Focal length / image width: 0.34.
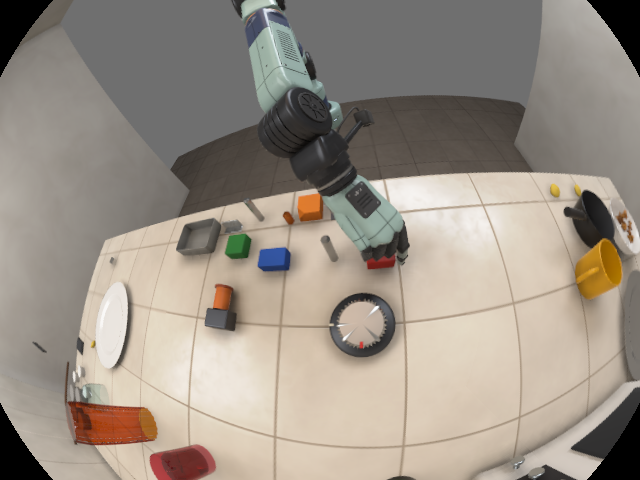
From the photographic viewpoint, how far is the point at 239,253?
44.7 centimetres

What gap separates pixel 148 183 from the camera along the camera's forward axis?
1.609 meters

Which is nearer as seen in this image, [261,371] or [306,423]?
[306,423]

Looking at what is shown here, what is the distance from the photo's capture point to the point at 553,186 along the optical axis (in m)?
0.316

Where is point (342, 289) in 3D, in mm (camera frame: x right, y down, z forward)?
(40, 89, 380)

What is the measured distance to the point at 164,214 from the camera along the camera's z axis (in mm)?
1823

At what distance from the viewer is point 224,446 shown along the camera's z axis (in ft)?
0.859

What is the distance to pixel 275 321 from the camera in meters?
0.380

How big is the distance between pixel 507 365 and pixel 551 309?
0.153 meters

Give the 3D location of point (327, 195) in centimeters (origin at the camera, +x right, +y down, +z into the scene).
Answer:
(1.0, -5.7, 27.1)

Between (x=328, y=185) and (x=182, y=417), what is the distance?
22.69 inches

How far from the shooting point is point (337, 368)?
312 millimetres

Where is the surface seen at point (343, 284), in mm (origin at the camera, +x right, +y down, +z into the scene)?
(42, 80, 384)

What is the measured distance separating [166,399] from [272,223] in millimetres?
532

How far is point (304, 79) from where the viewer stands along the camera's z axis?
0.230 meters

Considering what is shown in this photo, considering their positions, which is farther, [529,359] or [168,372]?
[168,372]

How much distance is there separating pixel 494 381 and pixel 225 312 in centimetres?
50.7

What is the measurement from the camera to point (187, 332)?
412mm

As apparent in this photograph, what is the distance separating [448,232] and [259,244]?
0.405 metres

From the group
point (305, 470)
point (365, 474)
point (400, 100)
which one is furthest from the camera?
point (400, 100)

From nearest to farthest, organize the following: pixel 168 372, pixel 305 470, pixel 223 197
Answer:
pixel 305 470
pixel 168 372
pixel 223 197

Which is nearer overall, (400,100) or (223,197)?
(223,197)

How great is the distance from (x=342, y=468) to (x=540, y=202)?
70.5cm
